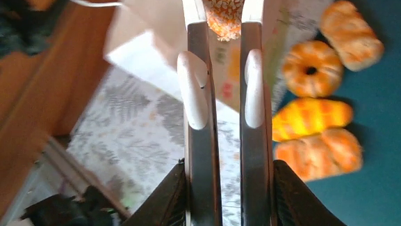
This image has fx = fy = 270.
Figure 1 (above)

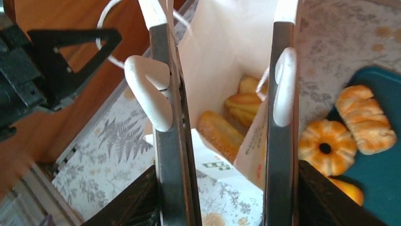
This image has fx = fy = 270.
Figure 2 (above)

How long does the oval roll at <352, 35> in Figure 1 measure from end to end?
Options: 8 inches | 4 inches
4 inches

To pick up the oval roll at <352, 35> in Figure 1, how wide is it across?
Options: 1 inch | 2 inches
2 inches

